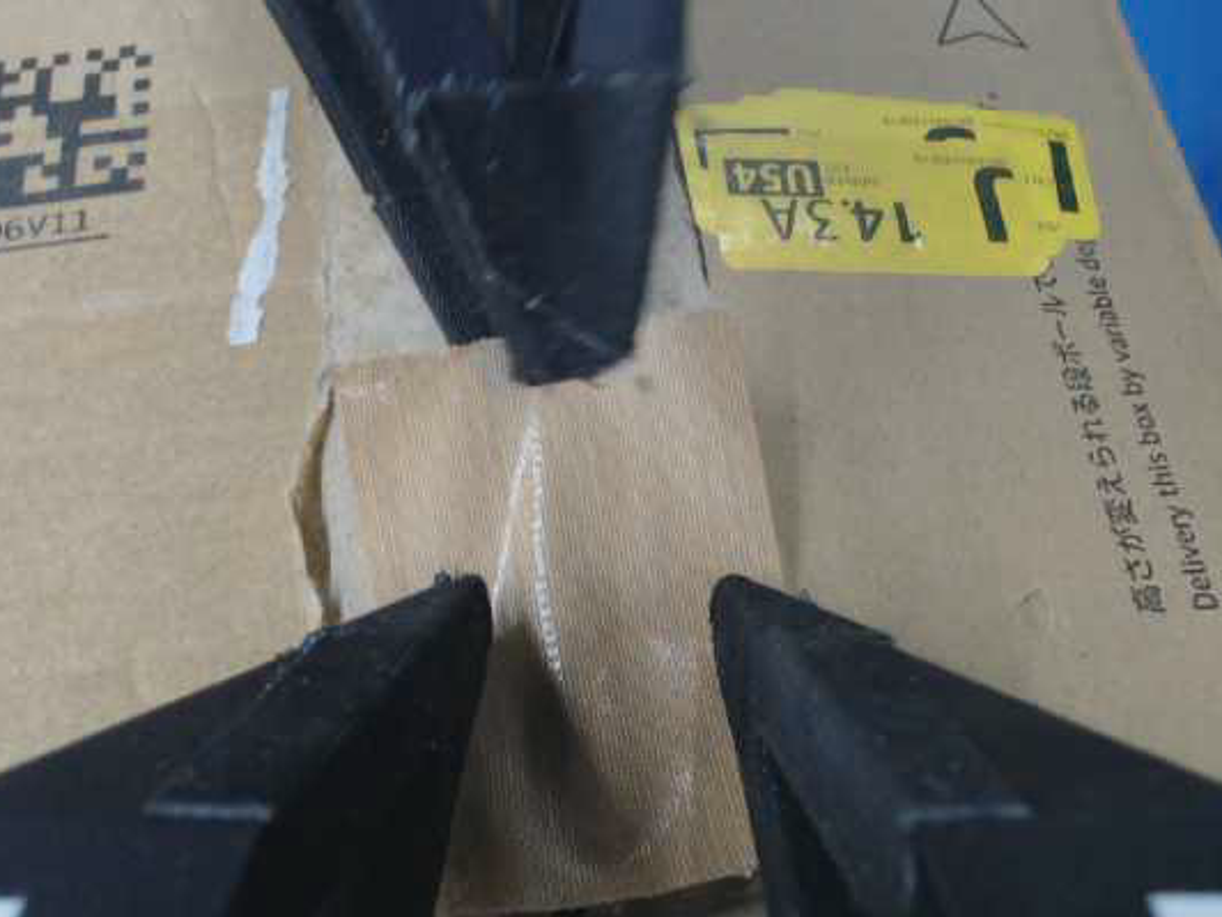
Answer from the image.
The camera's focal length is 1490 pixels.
Could you tell me how far apart the tape at (x=589, y=532) and the yellow sticker at (x=885, y=187) really are? (Unit: centimetres) Answer in a sentence. The real-world distance between the tape and the yellow sticker is approximately 7.9 centimetres.
Sanity check: how long is the yellow sticker really? (Unit: centimetres) Answer in a sentence. The longest visible dimension of the yellow sticker is 5.7 centimetres.
Which of the tape or the yellow sticker is the shorter distance from the camera? Answer in a sentence. Of the tape and the yellow sticker, the camera is closer to the tape.
